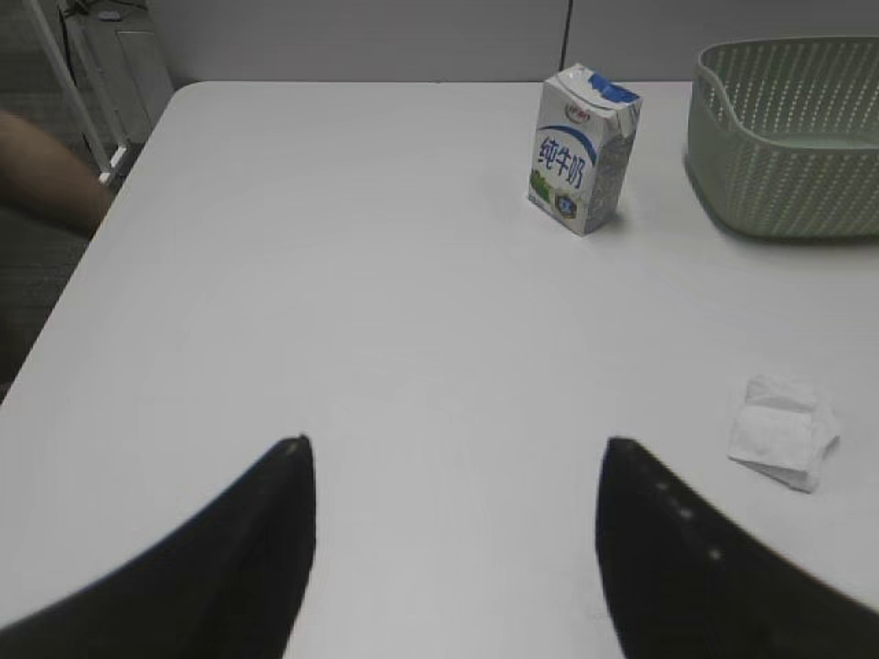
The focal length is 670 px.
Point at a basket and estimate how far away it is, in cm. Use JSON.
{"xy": [761, 140], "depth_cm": 44.6}
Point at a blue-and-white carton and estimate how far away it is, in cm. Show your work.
Location: (587, 117)
Opposite edges: (564, 225), (596, 73)
Span in the image = sqrt((596 - 564)**2 + (225 - 73)**2) = 155 px
Real span ~ 11.2 cm
Distance from the camera = focal length * real span / span in the image = 670 * 11.2 / 155 = 48.4 cm
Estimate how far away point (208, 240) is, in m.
0.522
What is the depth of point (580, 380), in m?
0.429
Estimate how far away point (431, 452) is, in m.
0.395
